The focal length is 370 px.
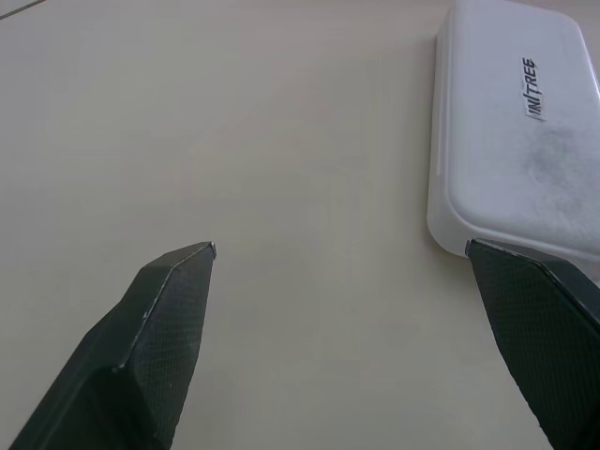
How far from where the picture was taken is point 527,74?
0.609 feet

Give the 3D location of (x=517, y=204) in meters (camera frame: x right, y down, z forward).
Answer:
(0.083, -0.008, 0.140)

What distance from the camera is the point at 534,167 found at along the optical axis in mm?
151

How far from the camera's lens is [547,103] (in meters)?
0.175

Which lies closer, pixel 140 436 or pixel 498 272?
pixel 140 436

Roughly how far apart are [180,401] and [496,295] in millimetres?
72

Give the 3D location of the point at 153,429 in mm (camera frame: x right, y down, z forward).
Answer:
(-24, 34, 61)

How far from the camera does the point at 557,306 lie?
0.065 m

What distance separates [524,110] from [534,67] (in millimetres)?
38

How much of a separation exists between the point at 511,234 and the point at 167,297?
12.2 cm

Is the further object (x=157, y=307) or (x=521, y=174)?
(x=521, y=174)

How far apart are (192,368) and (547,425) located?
0.228 ft

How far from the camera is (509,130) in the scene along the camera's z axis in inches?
6.37

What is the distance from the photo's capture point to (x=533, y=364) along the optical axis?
0.072m

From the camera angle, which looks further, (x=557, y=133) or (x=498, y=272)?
(x=557, y=133)

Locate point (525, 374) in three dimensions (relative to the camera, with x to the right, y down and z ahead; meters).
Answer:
(0.046, 0.030, 0.074)

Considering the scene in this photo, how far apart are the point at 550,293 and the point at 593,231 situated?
0.094m

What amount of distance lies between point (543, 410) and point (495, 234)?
7.8cm

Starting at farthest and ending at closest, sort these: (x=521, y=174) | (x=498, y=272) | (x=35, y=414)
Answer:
(x=521, y=174) > (x=498, y=272) > (x=35, y=414)

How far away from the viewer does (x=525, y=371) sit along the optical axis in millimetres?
74

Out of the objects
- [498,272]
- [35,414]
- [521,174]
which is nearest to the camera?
[35,414]

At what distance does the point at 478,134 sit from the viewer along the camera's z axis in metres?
0.159

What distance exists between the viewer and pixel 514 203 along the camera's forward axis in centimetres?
14.0
